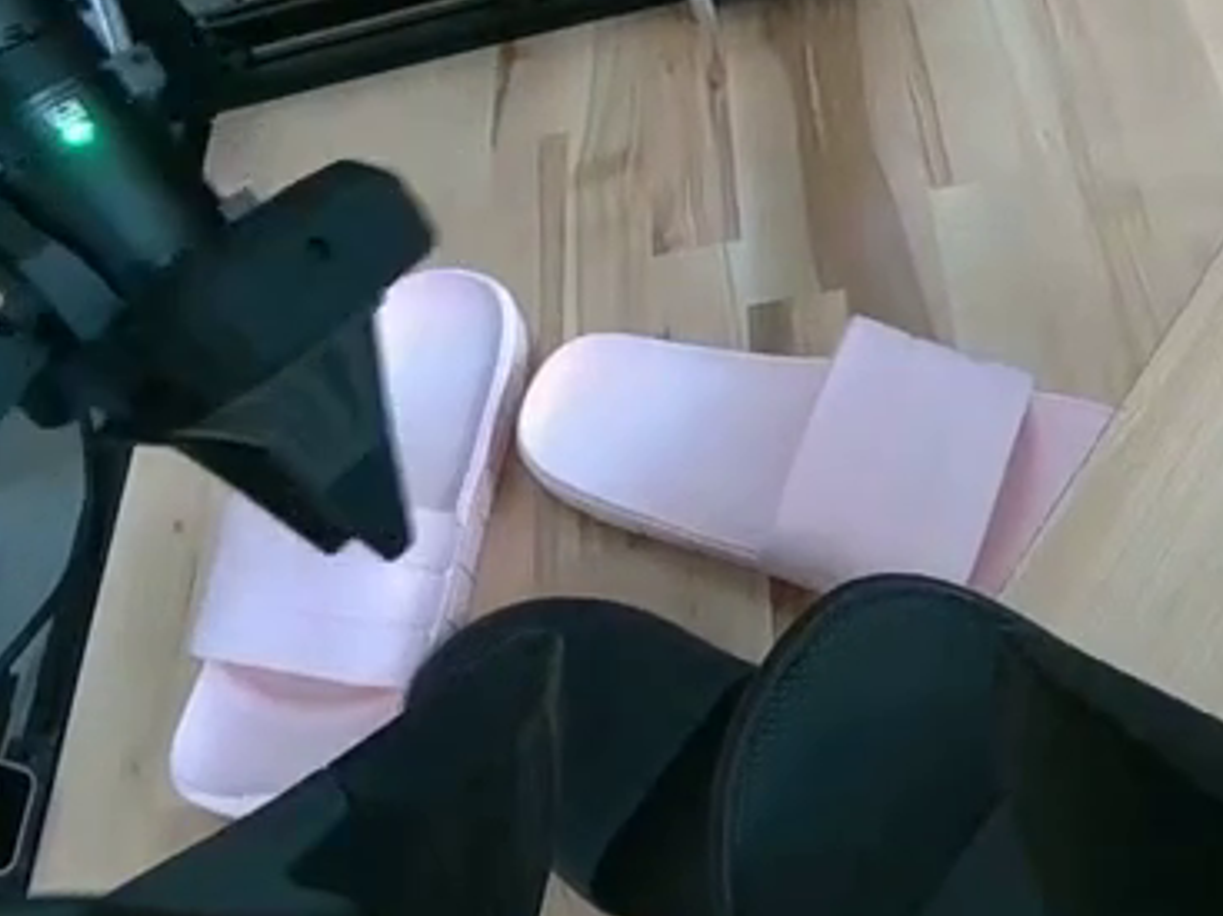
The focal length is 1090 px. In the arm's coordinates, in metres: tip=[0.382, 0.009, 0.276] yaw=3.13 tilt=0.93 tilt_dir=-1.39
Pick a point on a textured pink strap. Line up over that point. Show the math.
Textured pink strap: at (904, 458)
Going straight down, the gripper lands at: (901, 901)
Offset right in the picture ≈ 0.008 m
Offset up in the picture ≈ 0.162 m
Picture right, in the arm's axes = (cos(yaw), sin(yaw)) = (cos(3.13), sin(3.13)) = (-1.000, 0.012)
Picture up, in the arm's axes = (-sin(yaw), cos(yaw)) = (-0.012, -1.000)
Move = offset right * picture right + offset up * picture up = 0.008 * (-1.000, 0.012) + 0.162 * (-0.012, -1.000) = (-0.010, -0.162) m
Goal = tip + move = (0.382, 0.009) + (-0.010, -0.162) = (0.372, -0.153) m
Distance to move = sqrt((-0.010)^2 + (-0.162)^2) = 0.162 m
Lined up before moving (within 0.02 m)? 0.162 >= 0.02, so no
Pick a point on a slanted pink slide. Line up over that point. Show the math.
Slanted pink slide: at (318, 621)
Going straight down, the gripper lands at: (901, 901)
Offset right in the picture ≈ -0.211 m
Offset up in the picture ≈ 0.126 m
Picture right, in the arm's axes = (cos(yaw), sin(yaw)) = (cos(3.13), sin(3.13)) = (-1.000, 0.012)
Picture up, in the arm's axes = (-sin(yaw), cos(yaw)) = (-0.012, -1.000)
Move = offset right * picture right + offset up * picture up = -0.211 * (-1.000, 0.012) + 0.126 * (-0.012, -1.000) = (0.209, -0.129) m
Goal = tip + move = (0.382, 0.009) + (0.209, -0.129) = (0.591, -0.120) m
Distance to move = sqrt(0.209^2 + (-0.129)^2) = 0.246 m
Lined up before moving (within 0.02 m)? 0.246 >= 0.02, so no
